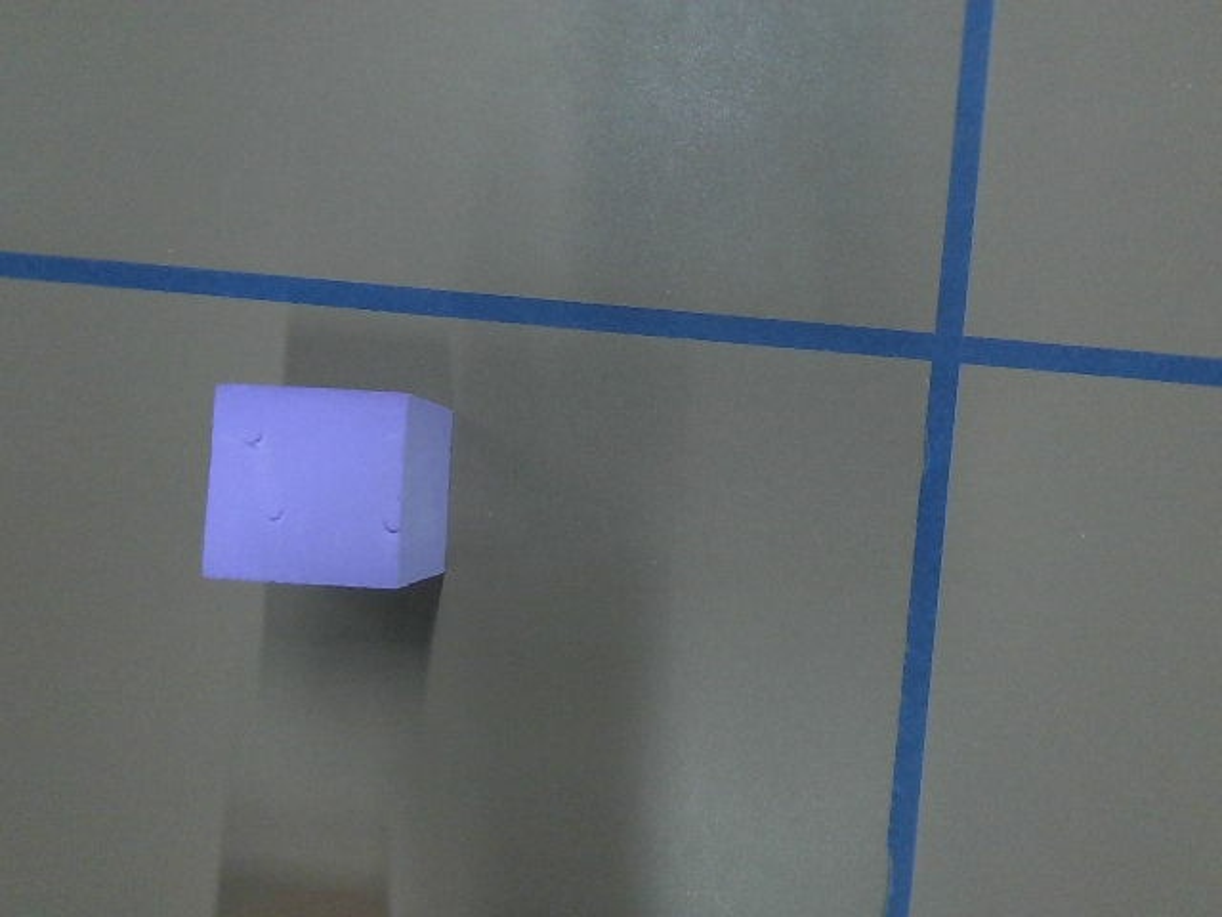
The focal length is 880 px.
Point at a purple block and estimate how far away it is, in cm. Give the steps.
Pixel: (329, 482)
Endpoints: (211, 480), (447, 493)
Apparent size = √((447 − 211)² + (493 − 480)²) = 236 px
Actual size ≈ 7.9 cm
Depth = focal length × actual size ÷ apparent size = 880 × 7.9 ÷ 236 = 29.5 cm
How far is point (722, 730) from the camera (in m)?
0.323
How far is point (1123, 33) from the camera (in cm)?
32.4
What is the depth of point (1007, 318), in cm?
32.3
